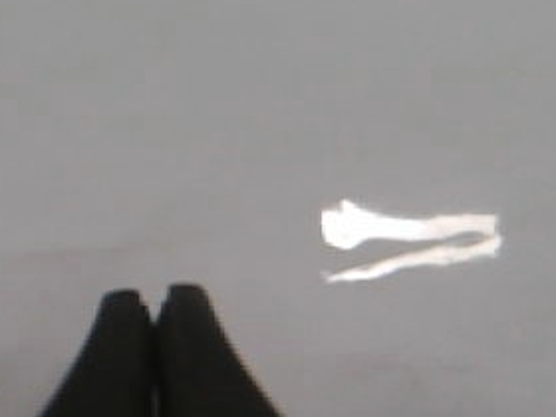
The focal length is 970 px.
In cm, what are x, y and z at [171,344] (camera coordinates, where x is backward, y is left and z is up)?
(-9.8, 1.1, -1.3)

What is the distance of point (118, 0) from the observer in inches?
5.76

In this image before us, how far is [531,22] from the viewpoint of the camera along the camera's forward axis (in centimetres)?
14.9

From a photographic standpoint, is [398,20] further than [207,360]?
Yes

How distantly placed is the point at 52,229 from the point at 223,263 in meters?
0.027

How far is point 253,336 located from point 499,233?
0.130 ft

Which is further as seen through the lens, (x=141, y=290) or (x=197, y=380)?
(x=141, y=290)

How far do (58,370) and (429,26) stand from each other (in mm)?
77

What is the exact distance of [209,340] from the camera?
0.327ft

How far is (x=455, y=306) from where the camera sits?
0.152 m

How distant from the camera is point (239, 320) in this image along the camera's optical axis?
0.151 meters

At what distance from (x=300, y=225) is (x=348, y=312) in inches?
0.58

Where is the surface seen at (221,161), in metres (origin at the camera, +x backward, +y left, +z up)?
(-0.148, 0.009, 0.007)

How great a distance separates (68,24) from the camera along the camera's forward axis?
0.479ft

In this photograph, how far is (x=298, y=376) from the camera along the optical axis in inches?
5.97

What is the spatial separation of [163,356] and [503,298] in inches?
2.79

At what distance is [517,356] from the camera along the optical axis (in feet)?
0.500

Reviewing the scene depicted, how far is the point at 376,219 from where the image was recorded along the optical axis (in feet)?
0.493

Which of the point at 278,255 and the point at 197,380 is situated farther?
the point at 278,255

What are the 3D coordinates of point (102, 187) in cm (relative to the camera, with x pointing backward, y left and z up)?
(-14.8, 2.7, 0.3)

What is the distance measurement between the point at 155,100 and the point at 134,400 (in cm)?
6.8
